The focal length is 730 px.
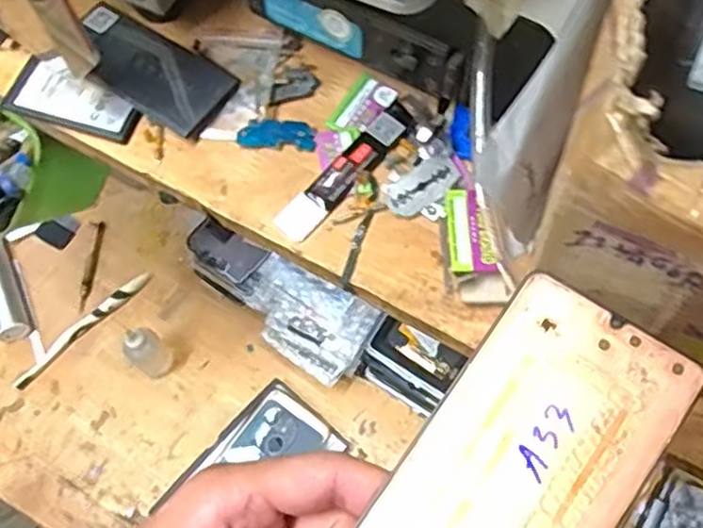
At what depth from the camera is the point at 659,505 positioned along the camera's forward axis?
2.250 ft

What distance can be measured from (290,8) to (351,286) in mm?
171

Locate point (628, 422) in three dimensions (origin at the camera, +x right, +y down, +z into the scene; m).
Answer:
(0.094, 0.054, 0.248)

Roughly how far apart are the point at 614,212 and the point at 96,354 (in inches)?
25.51

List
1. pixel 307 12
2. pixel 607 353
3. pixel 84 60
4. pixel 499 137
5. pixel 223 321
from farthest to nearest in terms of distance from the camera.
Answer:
pixel 223 321
pixel 307 12
pixel 84 60
pixel 499 137
pixel 607 353

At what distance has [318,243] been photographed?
0.393 meters

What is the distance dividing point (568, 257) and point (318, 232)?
14.6 cm

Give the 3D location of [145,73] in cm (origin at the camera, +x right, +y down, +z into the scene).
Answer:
(-12.1, -11.2, 43.0)

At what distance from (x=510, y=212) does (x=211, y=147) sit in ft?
0.580

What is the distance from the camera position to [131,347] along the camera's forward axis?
70.0 centimetres

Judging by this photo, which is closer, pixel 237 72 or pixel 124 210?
pixel 237 72

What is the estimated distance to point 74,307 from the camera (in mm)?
794

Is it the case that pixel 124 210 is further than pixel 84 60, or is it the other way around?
pixel 124 210

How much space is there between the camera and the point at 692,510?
2.225 ft

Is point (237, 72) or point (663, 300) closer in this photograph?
point (663, 300)

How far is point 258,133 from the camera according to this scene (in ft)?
1.367

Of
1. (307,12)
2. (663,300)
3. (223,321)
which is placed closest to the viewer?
(663,300)

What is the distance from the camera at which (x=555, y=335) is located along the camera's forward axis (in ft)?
0.857

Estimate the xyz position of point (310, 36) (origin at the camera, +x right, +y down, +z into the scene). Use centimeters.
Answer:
(-2.5, -13.8, 44.4)

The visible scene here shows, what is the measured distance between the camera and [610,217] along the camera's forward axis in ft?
0.832

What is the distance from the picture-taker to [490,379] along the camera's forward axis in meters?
0.259

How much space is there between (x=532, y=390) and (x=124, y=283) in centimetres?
62.5

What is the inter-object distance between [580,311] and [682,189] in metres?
0.061
